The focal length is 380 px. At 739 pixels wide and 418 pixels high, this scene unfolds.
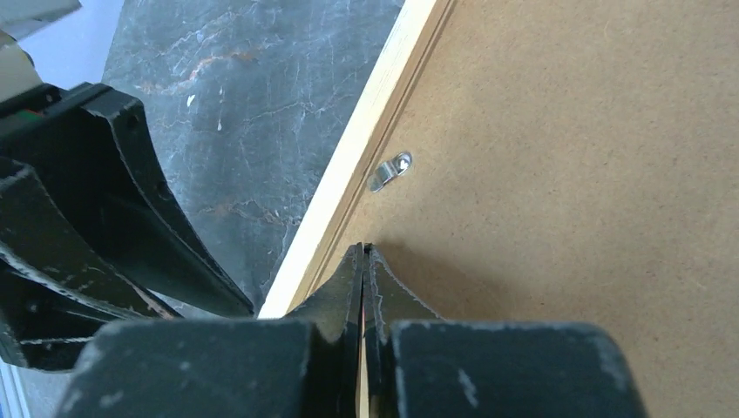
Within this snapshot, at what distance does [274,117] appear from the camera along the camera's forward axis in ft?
0.714

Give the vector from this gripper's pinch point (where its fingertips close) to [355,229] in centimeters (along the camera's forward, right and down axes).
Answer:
(1.4, -0.3, -0.9)

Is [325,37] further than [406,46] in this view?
Yes

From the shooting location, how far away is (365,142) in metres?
0.154

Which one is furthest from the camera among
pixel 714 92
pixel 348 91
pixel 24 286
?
pixel 348 91

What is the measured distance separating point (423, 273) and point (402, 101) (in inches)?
2.74

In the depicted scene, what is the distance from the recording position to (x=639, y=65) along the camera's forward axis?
0.115m

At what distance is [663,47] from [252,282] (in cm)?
20.6

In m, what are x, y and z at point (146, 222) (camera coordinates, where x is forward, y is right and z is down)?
(0.166, -0.098, 0.005)

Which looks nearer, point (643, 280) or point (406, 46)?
point (643, 280)

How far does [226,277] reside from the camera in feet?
0.625

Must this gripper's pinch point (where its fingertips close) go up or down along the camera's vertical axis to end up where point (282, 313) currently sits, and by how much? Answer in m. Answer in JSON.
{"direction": "down", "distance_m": 0.031}

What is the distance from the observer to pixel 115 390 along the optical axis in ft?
0.099

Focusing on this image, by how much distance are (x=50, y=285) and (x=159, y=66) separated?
0.244m

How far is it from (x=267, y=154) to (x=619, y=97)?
0.558ft

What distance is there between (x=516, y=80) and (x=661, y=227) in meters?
0.066

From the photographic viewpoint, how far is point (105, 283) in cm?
14.0

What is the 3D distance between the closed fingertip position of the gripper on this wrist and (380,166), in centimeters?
3.7

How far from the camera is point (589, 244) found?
0.386 feet

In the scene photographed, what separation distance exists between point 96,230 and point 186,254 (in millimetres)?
40

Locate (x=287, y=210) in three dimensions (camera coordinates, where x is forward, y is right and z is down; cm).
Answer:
(20.4, -4.3, 0.0)

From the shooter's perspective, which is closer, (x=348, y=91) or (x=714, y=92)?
(x=714, y=92)

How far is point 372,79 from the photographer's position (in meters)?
0.154

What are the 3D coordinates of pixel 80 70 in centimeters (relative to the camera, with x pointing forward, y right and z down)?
(41.8, -32.1, -15.7)

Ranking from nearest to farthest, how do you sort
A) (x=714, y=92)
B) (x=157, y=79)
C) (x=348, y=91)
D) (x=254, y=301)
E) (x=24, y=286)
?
(x=714, y=92) → (x=24, y=286) → (x=348, y=91) → (x=254, y=301) → (x=157, y=79)

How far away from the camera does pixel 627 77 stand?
0.116 m

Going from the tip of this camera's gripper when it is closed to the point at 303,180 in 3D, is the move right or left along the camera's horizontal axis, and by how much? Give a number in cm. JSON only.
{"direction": "left", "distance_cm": 3.2}
